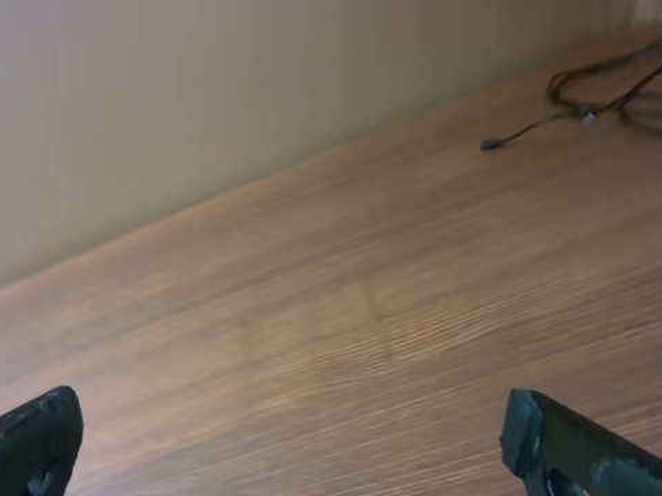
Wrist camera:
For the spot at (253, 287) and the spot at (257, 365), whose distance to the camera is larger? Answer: The spot at (253, 287).
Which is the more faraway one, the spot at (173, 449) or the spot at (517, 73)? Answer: The spot at (517, 73).
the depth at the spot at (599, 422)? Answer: 9.4 in.
